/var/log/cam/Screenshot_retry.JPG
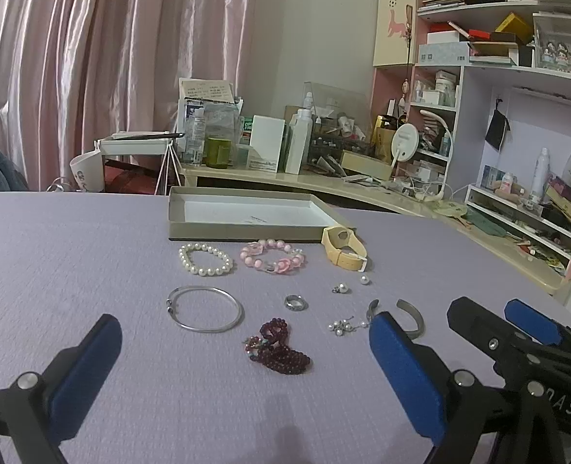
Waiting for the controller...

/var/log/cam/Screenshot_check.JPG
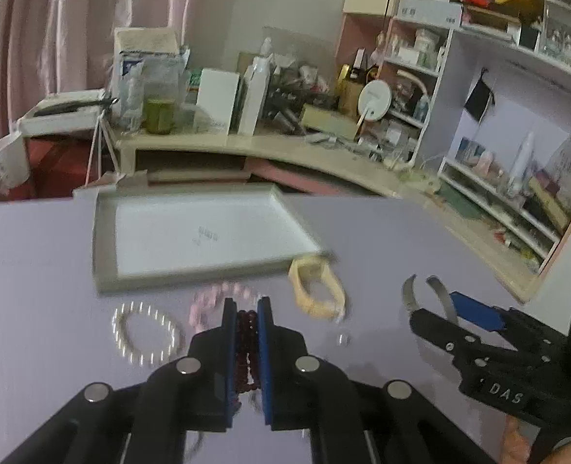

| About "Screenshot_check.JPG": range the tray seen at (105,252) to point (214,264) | 13.9cm |
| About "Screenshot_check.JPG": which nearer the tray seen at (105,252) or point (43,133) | The tray seen at (105,252) |
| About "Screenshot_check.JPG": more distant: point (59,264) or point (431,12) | Point (431,12) |
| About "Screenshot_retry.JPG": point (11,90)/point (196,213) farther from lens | Point (11,90) |
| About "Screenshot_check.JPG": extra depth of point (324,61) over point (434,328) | 98.1cm |
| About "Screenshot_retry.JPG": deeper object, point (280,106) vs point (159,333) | Point (280,106) |
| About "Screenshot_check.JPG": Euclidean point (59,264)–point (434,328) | 38.4cm |
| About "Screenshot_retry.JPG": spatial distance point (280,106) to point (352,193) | 59.2cm |
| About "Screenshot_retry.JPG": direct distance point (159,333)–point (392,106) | 155.2cm |
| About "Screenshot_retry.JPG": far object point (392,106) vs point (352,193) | Point (392,106) |
